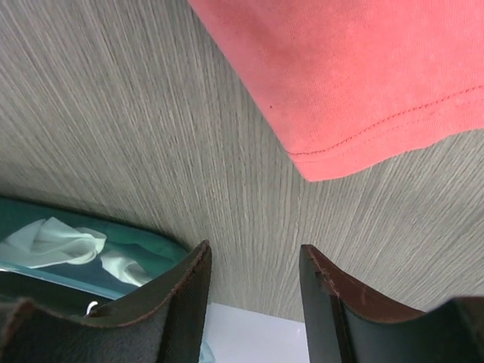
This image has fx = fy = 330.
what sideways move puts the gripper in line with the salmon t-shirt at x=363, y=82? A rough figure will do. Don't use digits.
five centimetres to the right
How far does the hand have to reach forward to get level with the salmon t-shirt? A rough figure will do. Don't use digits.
five centimetres
